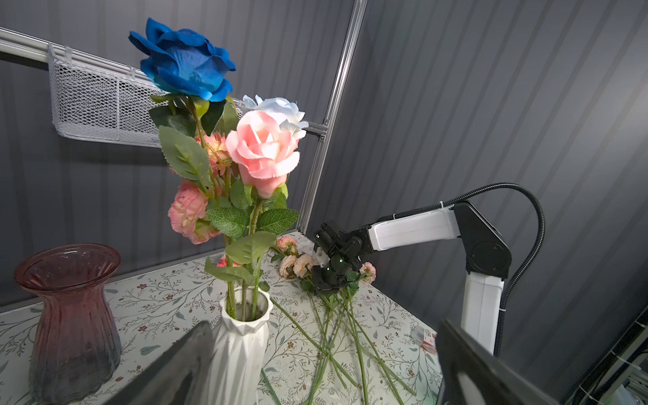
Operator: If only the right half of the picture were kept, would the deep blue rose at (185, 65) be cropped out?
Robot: yes
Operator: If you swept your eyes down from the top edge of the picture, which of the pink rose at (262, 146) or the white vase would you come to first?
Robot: the pink rose
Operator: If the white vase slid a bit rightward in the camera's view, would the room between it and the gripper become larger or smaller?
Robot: smaller
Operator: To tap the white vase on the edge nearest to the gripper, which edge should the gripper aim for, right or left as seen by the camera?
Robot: right
